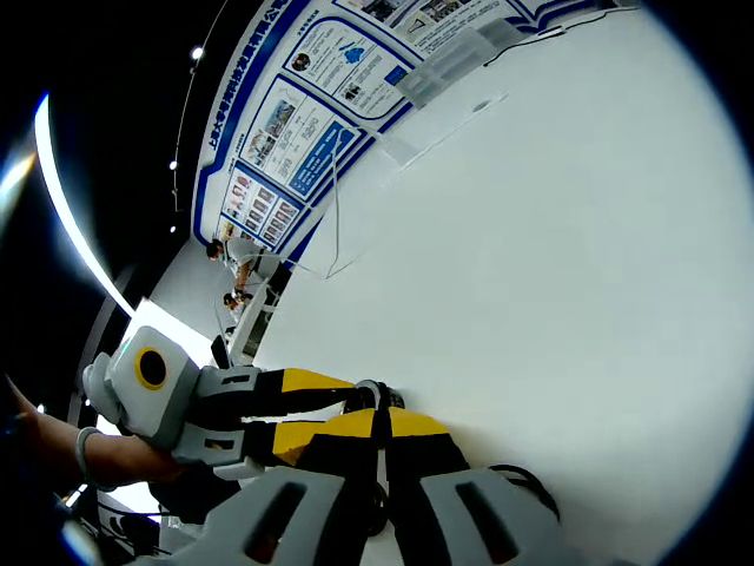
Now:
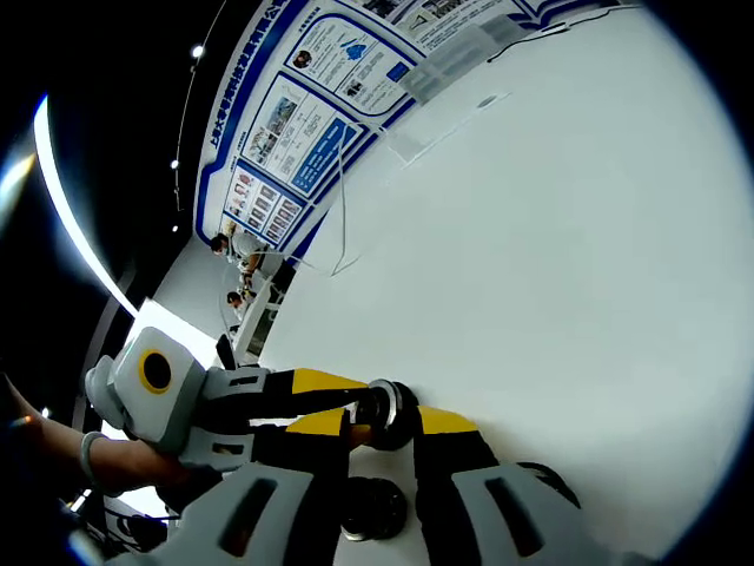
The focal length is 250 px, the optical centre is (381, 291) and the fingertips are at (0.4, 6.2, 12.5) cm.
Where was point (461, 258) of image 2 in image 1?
[448, 261]
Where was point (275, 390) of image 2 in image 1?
[265, 389]
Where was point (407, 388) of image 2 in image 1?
[388, 389]
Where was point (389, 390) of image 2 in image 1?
[374, 391]
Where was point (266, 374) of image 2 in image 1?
[258, 373]
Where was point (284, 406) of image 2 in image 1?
[274, 404]
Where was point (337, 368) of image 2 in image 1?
[327, 368]
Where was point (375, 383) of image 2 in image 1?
[361, 384]
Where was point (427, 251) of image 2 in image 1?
[415, 255]
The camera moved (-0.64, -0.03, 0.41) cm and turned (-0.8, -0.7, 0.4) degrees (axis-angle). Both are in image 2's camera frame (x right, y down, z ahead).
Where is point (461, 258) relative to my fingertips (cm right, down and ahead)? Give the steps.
Match in image 1: (448, 261)
Lens distortion: too large to triangulate
Depth ≈ 17.2 cm
Right of the camera ≈ 5.7 cm
Down from the camera ≈ -2.4 cm
Offset = (right, down, depth) - fingertips = (5.7, -2.4, 17.2) - (0.4, 6.2, 12.5) = (5.3, -8.6, 4.7) cm
If I closed now, would that point be between the fingertips? no
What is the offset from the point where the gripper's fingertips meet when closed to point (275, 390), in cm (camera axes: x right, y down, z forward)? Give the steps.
Match in image 1: (265, 389)
Lens distortion: too large to triangulate
Depth ≈ 13.7 cm
Right of the camera ≈ -6.6 cm
Down from the camera ≈ 6.2 cm
Offset = (right, down, depth) - fingertips = (-6.6, 6.2, 13.7) - (0.4, 6.2, 12.5) = (-7.0, 0.0, 1.2) cm
If I closed now, would that point be between the fingertips? no
